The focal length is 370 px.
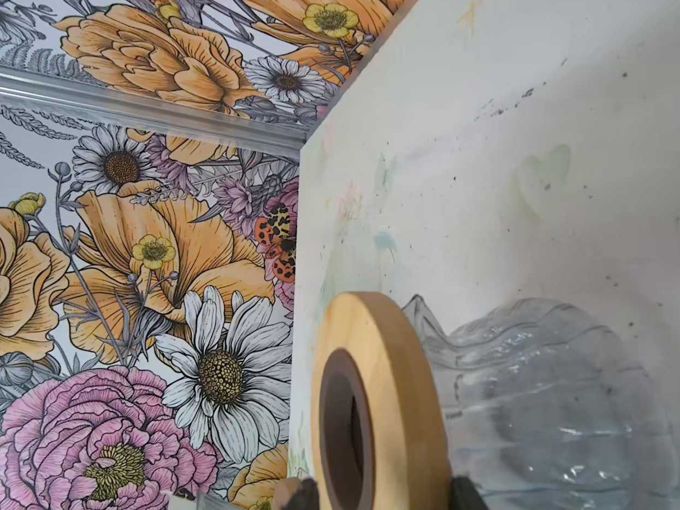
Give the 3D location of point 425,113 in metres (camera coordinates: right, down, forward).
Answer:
(0.072, -0.106, 0.301)

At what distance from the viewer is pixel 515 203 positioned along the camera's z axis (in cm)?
20.0

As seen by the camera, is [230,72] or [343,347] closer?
[343,347]

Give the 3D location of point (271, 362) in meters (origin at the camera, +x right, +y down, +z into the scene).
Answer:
(-0.139, 0.216, 0.780)

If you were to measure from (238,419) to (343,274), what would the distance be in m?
0.46

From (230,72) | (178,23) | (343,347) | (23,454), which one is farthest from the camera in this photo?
(23,454)

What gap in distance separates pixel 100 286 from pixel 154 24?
41.7cm

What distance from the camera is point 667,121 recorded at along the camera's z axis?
12.9cm

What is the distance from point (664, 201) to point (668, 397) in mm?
69

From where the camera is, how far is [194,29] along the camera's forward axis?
19.51 inches

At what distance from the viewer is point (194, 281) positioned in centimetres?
74.3

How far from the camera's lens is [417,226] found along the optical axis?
303 millimetres

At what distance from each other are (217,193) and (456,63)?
59.1cm

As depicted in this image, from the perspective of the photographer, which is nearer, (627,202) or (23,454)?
(627,202)

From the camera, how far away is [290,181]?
0.81m

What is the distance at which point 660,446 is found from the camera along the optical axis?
11.8 centimetres

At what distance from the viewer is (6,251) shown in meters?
0.66

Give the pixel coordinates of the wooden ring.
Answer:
(402, 395)
